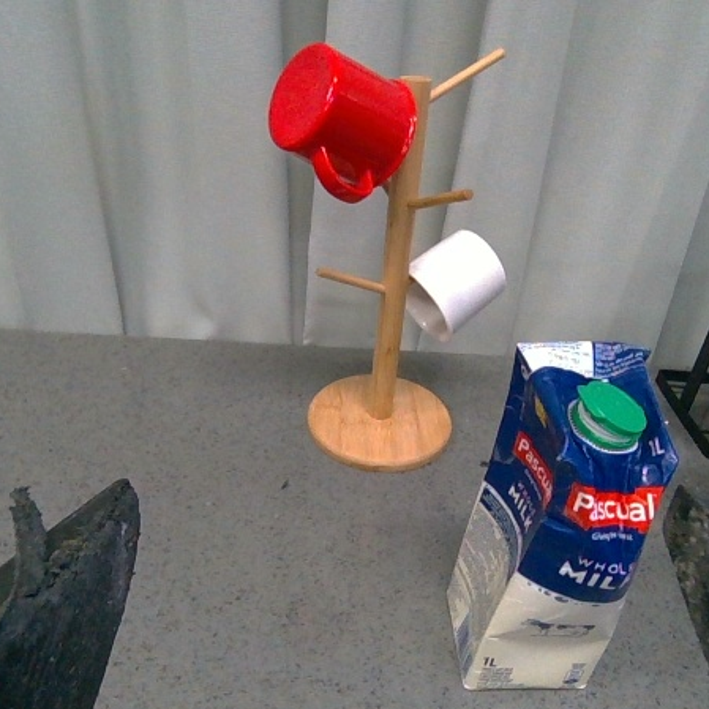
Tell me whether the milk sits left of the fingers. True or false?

False.

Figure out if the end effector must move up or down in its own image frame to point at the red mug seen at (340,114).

Up, in the image.

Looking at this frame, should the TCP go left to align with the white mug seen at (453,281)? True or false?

False.

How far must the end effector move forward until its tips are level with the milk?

Roughly 13.3cm ahead of the tips.

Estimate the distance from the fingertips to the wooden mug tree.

Distance is 40.3cm.

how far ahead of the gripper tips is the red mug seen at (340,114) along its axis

32.3cm or so.

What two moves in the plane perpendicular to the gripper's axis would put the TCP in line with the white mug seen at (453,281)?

It's 8.1cm right and 10.7cm down in the gripper's frame.

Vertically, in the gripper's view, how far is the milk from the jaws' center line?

Go 13.3cm down.

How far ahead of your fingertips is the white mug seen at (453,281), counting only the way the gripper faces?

38.9cm from the fingertips.

